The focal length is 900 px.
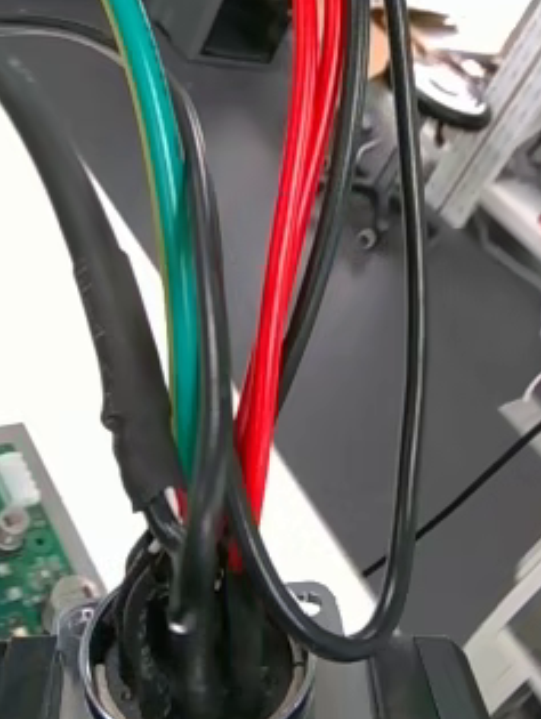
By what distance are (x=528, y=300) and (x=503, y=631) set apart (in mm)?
2804

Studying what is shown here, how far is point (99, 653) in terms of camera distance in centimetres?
10.2

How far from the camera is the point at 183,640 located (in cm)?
9.6

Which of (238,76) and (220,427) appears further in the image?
(238,76)

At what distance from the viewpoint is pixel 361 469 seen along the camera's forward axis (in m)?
2.13

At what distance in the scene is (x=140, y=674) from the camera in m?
0.10

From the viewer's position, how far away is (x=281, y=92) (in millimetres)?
3278

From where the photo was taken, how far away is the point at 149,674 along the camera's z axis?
9.7 cm

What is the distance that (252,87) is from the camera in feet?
10.48

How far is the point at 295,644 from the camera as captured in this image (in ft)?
0.34

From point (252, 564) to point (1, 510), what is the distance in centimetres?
30.2

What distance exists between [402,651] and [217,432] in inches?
1.44

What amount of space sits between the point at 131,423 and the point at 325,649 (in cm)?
3.3

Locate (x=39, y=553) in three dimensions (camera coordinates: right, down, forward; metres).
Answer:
(-0.094, 0.078, 0.371)

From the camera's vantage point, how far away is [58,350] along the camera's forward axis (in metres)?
0.59

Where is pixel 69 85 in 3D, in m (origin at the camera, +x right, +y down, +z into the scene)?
(-0.583, -0.796, 2.511)

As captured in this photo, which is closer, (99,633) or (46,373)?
(99,633)

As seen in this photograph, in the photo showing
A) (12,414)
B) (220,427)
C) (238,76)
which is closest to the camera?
(220,427)

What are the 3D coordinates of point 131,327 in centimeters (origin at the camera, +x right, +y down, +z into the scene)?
(-1.5, -0.3, 9.3)

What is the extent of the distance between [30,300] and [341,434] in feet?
5.34

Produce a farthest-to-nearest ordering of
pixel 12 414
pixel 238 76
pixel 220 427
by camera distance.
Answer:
pixel 238 76, pixel 12 414, pixel 220 427

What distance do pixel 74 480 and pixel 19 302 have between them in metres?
0.14
